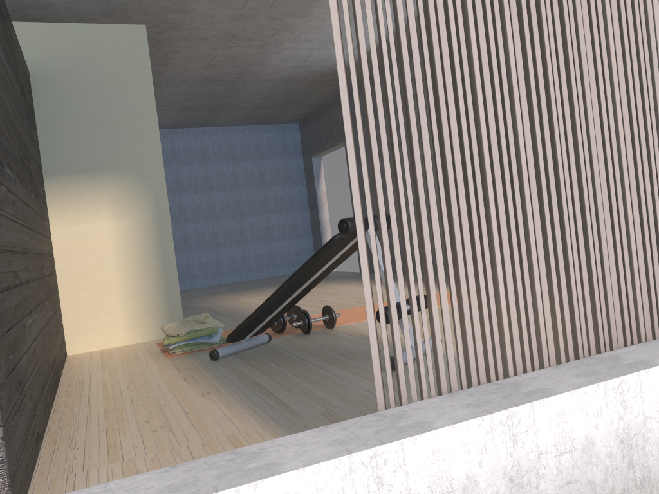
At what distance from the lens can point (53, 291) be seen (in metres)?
3.82

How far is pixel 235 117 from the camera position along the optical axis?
31.1 feet

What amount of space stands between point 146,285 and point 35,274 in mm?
1714

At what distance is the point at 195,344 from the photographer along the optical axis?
3857mm

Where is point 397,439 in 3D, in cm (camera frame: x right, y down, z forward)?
(14, 39, 114)

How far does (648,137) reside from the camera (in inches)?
67.7

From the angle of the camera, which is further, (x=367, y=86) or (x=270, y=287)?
(x=270, y=287)

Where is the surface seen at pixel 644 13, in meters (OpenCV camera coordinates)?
(0.97, -0.71, 1.75)

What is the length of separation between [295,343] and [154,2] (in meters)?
3.13

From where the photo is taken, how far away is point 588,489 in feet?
4.34

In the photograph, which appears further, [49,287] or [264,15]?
[264,15]

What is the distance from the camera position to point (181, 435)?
2.14 metres

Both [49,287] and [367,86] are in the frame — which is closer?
[367,86]

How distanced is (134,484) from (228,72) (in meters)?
6.46

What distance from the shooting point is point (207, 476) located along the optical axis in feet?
3.52

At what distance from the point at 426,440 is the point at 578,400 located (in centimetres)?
41

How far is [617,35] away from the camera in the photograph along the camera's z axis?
66.0 inches

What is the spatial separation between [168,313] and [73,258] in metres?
0.83

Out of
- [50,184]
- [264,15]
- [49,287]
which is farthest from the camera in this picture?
[264,15]

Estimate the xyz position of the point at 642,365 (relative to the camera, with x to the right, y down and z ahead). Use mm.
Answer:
(787, 299, 1435)

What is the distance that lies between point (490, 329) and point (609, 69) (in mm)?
856

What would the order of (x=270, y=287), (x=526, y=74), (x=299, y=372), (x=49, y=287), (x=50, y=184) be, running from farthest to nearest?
(x=270, y=287), (x=50, y=184), (x=49, y=287), (x=299, y=372), (x=526, y=74)

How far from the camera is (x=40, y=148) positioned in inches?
168
